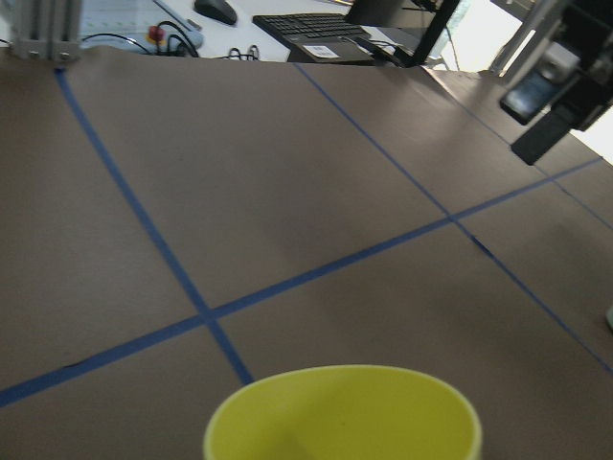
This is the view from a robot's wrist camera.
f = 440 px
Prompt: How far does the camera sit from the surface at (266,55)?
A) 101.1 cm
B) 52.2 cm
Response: A)

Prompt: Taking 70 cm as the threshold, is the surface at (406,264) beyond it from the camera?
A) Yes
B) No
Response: B)

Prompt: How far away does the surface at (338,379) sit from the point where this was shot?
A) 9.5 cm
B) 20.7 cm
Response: B)

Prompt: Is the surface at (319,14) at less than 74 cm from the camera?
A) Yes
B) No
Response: B)

